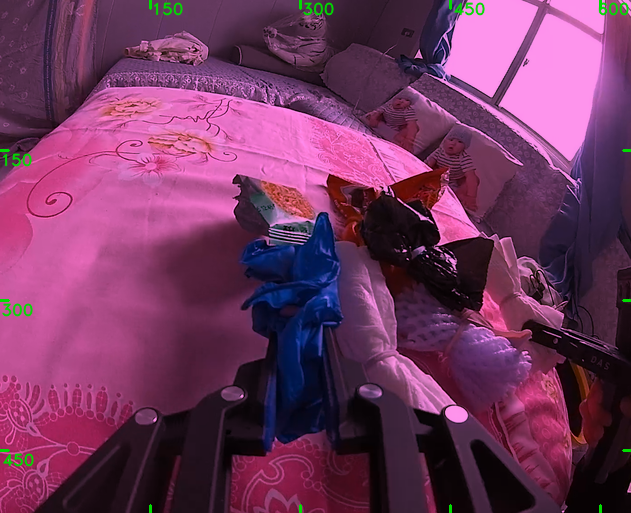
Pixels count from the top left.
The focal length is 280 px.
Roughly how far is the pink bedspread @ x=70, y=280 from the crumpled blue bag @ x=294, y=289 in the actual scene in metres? 0.152 meters
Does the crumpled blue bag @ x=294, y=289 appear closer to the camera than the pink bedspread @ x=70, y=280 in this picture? Yes
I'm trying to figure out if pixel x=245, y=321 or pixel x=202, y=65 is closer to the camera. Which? Pixel x=245, y=321
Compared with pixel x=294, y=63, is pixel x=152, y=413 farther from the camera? No
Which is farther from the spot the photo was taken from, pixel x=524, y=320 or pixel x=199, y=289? Pixel x=524, y=320
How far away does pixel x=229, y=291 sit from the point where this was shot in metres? 0.178 meters
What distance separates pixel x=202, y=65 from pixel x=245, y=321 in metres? 1.711 meters
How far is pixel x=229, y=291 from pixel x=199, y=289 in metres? 0.020 meters
